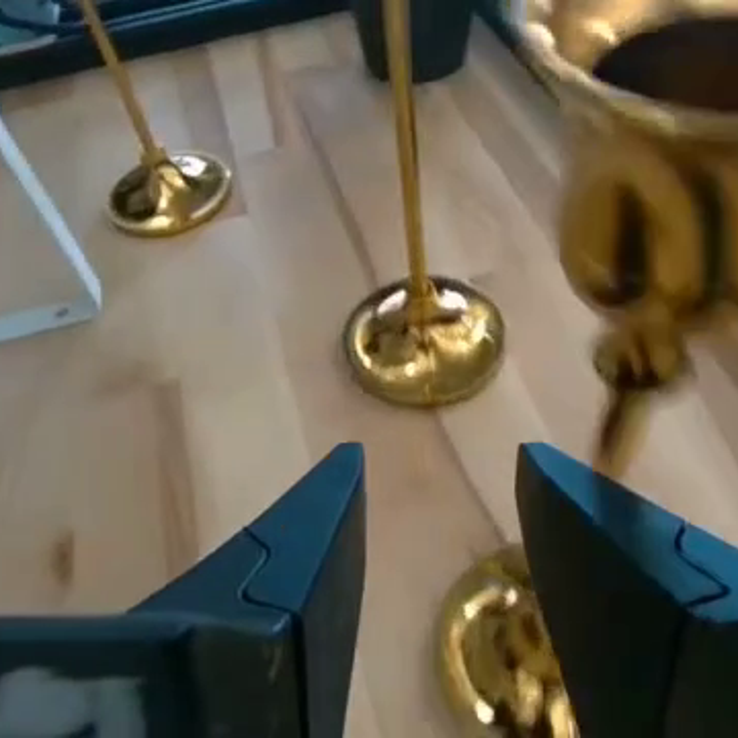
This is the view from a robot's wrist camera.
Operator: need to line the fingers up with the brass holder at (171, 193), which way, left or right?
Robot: left
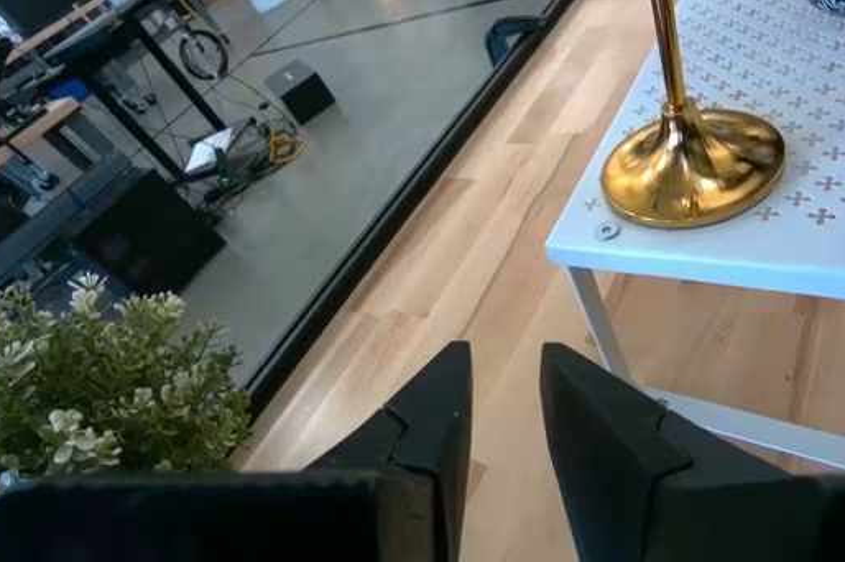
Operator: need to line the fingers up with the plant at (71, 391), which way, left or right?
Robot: left
